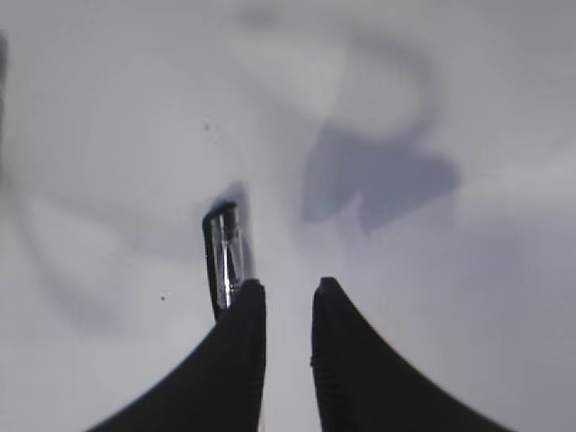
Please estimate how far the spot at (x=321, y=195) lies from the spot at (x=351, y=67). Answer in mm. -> 40 mm
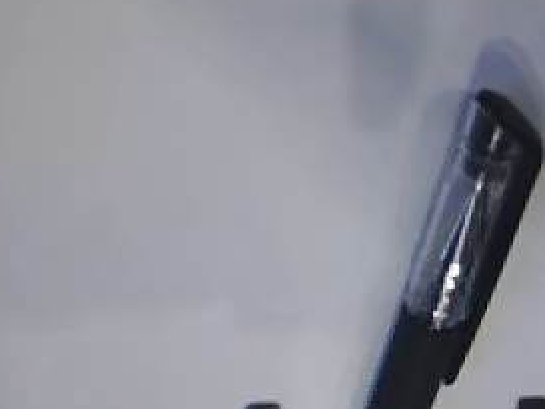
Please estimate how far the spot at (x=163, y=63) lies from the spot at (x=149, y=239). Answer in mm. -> 31 mm
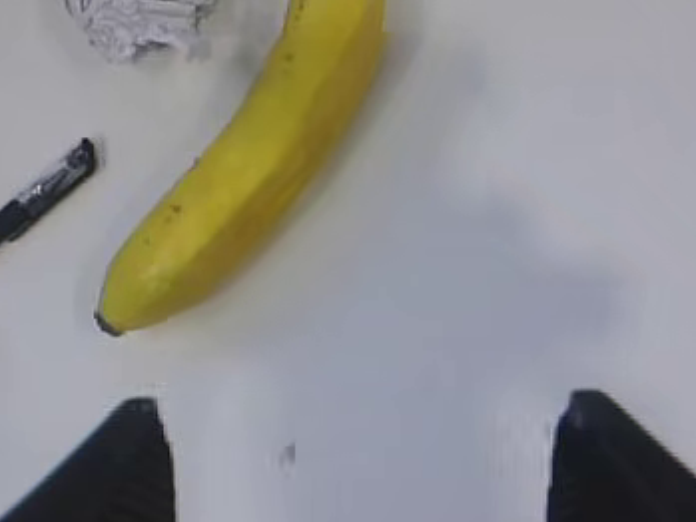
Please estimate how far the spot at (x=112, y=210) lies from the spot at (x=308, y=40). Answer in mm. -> 112 mm
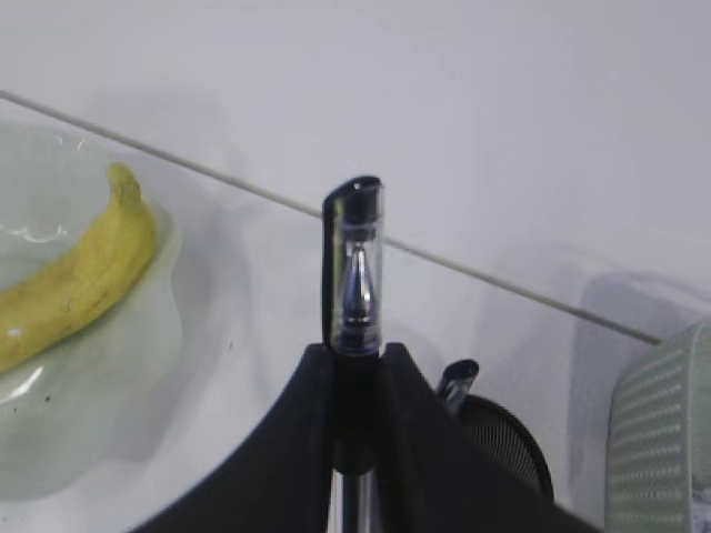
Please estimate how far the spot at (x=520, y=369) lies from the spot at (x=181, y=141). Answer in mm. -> 298 mm
